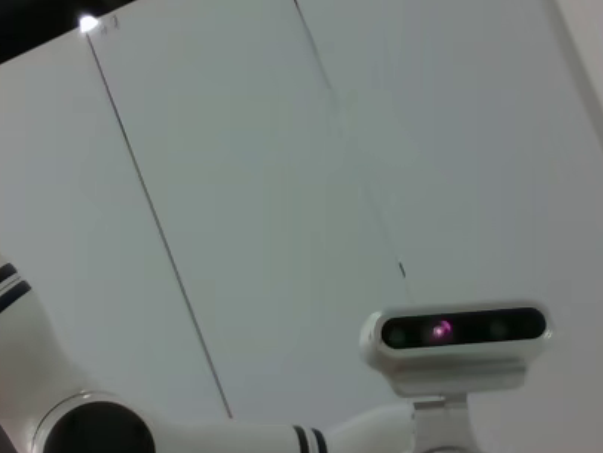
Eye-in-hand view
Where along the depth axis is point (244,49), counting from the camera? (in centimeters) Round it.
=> around 179 centimeters
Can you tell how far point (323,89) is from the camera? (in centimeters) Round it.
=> around 178 centimeters
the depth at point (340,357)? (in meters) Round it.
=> around 1.72 meters
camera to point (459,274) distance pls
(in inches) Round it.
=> around 68 inches
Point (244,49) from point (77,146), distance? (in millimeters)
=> around 387 millimeters
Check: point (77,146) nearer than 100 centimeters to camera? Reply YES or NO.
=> NO
